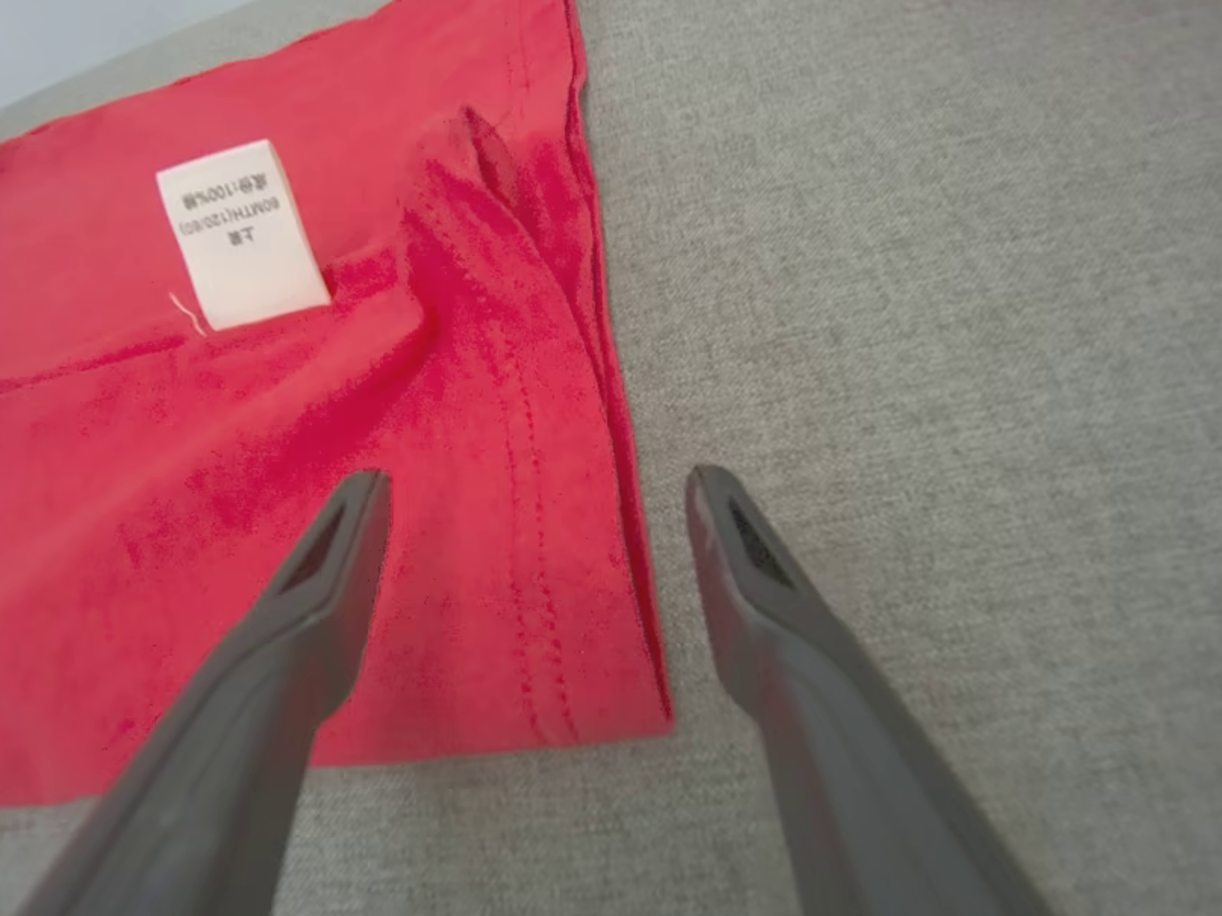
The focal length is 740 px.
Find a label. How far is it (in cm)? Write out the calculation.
Pixel: (229, 196)
Edge pixels: (211, 155), (271, 317)
Size in pixels = √((271 - 211)² + (317 - 155)²) = 173 px
True size ≈ 3.5 cm
Depth = focal length × true size / size in pixels = 740 × 3.5 / 173 = 15.0 cm
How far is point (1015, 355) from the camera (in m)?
0.118
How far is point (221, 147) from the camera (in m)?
0.223
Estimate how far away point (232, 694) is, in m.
0.074
